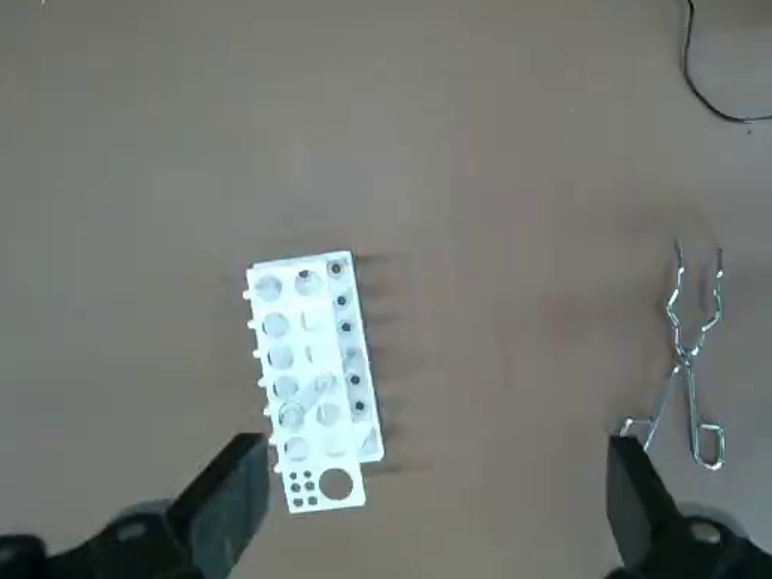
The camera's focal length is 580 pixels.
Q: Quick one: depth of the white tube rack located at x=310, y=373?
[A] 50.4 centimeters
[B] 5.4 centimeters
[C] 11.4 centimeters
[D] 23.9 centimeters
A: A
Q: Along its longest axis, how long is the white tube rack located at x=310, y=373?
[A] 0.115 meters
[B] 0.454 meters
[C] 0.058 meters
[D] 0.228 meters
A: D
